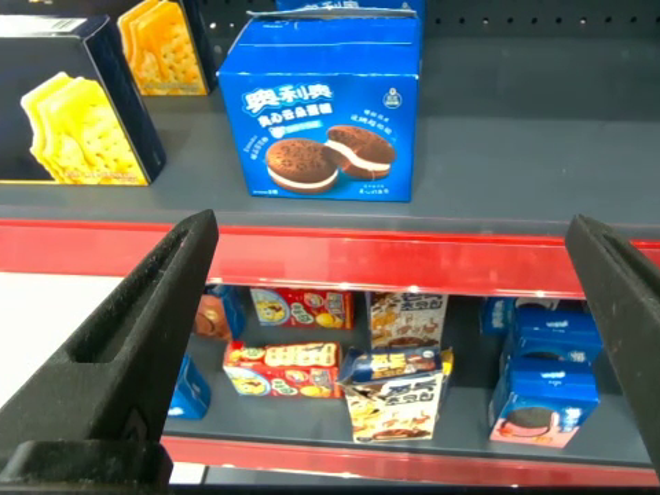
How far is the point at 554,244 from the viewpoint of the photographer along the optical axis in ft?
0.79

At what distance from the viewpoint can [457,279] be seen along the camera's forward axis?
0.26 meters

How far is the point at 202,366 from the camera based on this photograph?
2.101 feet

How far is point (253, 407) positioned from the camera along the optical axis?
1.963ft

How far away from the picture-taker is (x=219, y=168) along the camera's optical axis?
0.993 feet

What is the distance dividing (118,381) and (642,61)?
49.0 centimetres

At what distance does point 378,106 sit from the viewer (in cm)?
22.3

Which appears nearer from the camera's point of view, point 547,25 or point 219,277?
point 219,277

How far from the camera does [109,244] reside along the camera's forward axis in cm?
27.4

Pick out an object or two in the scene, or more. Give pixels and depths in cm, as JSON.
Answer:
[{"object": "blue cookie box", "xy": [319, 103], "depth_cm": 22.7}]

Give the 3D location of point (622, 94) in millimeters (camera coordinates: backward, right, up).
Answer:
(-358, 242, 127)

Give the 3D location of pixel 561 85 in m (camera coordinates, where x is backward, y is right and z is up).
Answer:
(-0.372, 0.197, 0.138)

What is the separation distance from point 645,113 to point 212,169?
1.086 ft

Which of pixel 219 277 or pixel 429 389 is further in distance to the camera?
pixel 429 389

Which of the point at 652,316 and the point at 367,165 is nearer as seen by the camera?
the point at 652,316

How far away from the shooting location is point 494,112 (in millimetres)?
346

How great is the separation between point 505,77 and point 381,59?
211mm

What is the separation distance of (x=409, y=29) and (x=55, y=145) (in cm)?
22.1
